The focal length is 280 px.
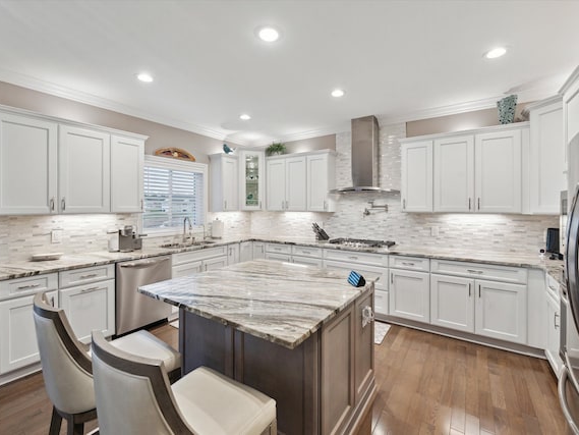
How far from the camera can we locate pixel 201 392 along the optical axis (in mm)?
1263

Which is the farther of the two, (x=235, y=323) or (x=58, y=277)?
(x=58, y=277)

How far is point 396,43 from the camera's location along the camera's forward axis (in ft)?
7.61

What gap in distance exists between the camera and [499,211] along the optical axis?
325cm

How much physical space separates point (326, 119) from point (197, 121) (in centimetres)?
200

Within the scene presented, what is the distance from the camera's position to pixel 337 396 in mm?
1674

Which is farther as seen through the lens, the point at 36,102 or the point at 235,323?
the point at 36,102

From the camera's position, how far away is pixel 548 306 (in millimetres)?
2591

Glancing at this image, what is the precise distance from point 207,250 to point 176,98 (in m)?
2.07

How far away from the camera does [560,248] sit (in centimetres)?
301

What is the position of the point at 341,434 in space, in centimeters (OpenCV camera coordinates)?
(31, 131, 171)

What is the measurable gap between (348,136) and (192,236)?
3.08 metres

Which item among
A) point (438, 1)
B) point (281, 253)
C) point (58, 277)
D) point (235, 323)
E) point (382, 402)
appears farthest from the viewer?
point (281, 253)

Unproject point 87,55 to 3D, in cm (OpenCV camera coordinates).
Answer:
(-178, -142, 245)

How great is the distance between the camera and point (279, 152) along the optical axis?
5.27 meters

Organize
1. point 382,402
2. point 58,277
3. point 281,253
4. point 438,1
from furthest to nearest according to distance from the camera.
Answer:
point 281,253
point 58,277
point 382,402
point 438,1

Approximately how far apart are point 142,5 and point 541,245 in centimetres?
444

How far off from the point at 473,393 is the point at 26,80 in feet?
16.6

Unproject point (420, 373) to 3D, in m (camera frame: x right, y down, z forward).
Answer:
(1.18, 1.41, 2.57)

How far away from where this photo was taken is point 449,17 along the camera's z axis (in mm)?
2012

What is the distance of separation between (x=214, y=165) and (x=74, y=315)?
300 cm

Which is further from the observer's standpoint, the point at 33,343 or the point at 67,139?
the point at 67,139

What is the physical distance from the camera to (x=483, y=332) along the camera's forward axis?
120 inches
